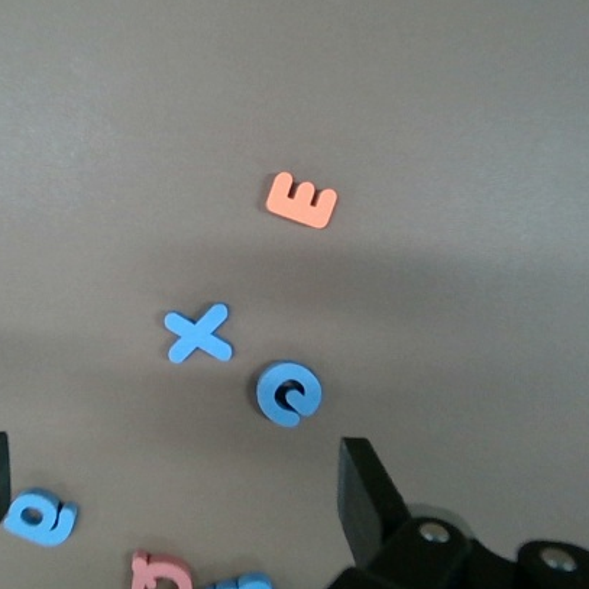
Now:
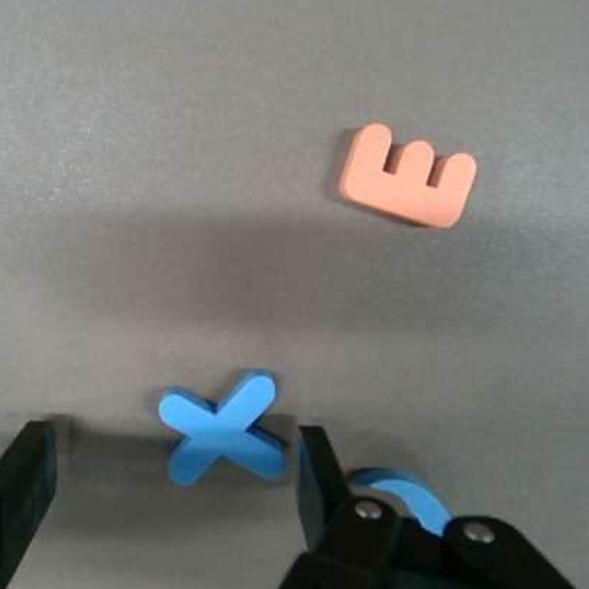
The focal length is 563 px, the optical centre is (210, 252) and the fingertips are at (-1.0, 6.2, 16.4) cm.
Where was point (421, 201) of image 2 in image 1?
[307, 214]
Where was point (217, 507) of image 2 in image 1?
[194, 376]
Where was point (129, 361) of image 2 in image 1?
[148, 297]
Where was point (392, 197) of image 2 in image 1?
[292, 211]
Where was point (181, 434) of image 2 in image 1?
[177, 335]
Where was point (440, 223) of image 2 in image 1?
[317, 225]
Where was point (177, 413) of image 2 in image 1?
[174, 323]
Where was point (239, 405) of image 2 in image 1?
[207, 320]
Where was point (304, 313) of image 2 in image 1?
[244, 272]
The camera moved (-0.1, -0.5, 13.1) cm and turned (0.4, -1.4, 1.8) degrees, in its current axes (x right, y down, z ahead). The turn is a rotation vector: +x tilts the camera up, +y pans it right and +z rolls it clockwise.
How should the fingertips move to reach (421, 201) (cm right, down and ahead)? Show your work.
Same point in image 1: (307, 214)
Lens distortion: small
With the camera's turn undone = (307, 214) rotated by (-0.4, 1.4, -1.8) degrees = (320, 215)
Parallax in x = 320 − 421 = -101 px
Pixels from centre = 320 − 210 = 110 px
Depth = (focal length × move right − pixels from centre × move ahead) ÷ parallax = (563 × (-0.1) − 110 × 13.1) ÷ (-101) = (-56.3 − 1441) ÷ (-101) = -1497.3 ÷ (-101) = 14.8 cm
Right of the camera = (x − centre x) × depth ÷ focal length = (421 − 210) × 14.8 ÷ 563 = 5.5 cm
Down from the camera = (y − centre y) × depth ÷ focal length = (201 − 252) × 14.8 ÷ 563 = -1.3 cm
Offset = (right, down, depth) − fingertips = (5.5, -1.3, 14.8) − (-1.0, 6.2, 16.4) = (6.5, -7.5, -1.6) cm
Is that point where the fingertips would close? no
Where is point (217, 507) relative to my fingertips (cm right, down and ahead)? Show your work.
Same point in image 1: (194, 376)
Lens distortion: small
With the camera's turn undone = (194, 376) rotated by (-0.4, 1.4, -1.8) degrees = (212, 380)
Parallax in y = 380 − 507 = -127 px
Pixels from centre = 380 − 252 = 128 px
Depth = (focal length × move down − pixels from centre × move ahead) ÷ parallax = (563 × (-0.5) − 128 × 13.1) ÷ (-127) = (-281.5 − 1676.8) ÷ (-127) = -1958.3 ÷ (-127) = 15.4 cm
Right of the camera = (x − centre x) × depth ÷ focal length = (217 − 210) × 15.4 ÷ 563 = 0.2 cm
Down from the camera = (y − centre y) × depth ÷ focal length = (507 − 252) × 15.4 ÷ 563 = 7.0 cm
Offset = (right, down, depth) − fingertips = (0.2, 7.0, 15.4) − (-1.0, 6.2, 16.4) = (1.2, 0.8, -1.0) cm
Is that point where the fingertips would close? yes
